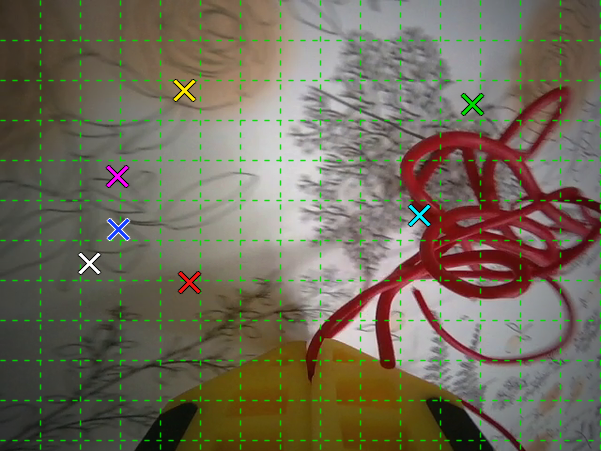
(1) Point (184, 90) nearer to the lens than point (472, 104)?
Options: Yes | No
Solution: Yes
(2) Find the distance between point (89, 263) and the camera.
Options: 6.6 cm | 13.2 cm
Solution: 6.6 cm
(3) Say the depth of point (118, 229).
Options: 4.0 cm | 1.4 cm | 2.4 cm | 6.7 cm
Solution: 6.7 cm
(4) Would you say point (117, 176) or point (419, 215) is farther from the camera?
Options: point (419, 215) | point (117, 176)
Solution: point (419, 215)
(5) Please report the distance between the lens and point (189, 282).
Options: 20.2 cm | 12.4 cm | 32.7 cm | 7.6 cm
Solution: 7.6 cm
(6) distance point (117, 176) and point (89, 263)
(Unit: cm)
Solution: 1.7 cm
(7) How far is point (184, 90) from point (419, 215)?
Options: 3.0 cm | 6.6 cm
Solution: 6.6 cm
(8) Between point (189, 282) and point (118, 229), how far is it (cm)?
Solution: 1.8 cm
